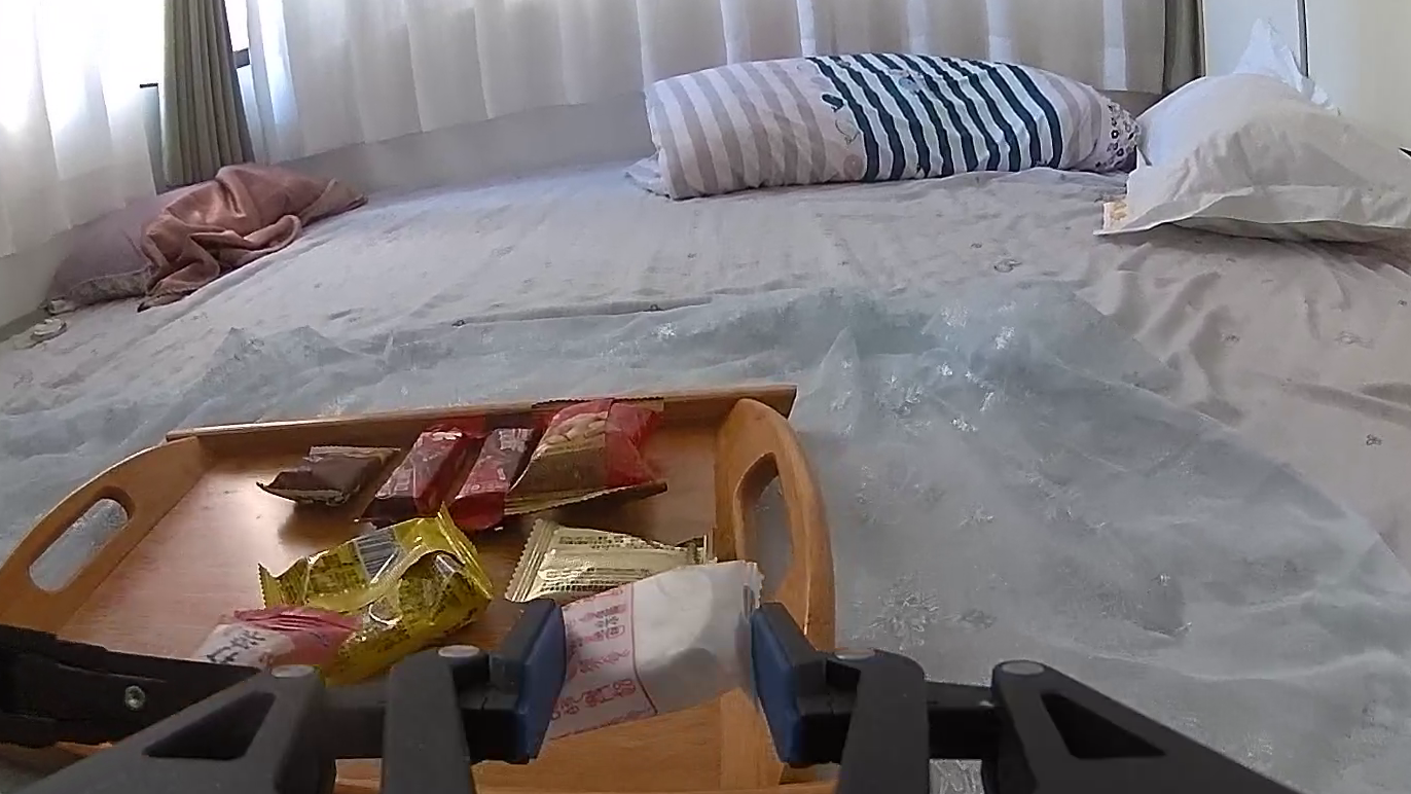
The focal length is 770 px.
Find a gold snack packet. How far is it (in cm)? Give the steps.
Position in the image: (567, 563)
Opposite edges: (519, 560), (712, 560)
Apparent size = 712 − 519 = 193 px
Actual size ≈ 7.0 cm
Distance = focal length × actual size / apparent size = 770 × 7.0 / 193 = 27.9 cm
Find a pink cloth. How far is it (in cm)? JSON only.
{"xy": [264, 195], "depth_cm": 132.0}
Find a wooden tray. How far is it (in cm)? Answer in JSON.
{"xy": [179, 567], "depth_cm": 30.6}
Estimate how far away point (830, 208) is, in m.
0.958
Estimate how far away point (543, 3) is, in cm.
147.6
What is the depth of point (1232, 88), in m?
0.806
